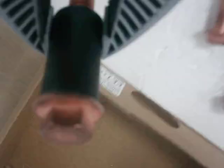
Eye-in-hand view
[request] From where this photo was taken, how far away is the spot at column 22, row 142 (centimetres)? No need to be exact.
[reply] 24
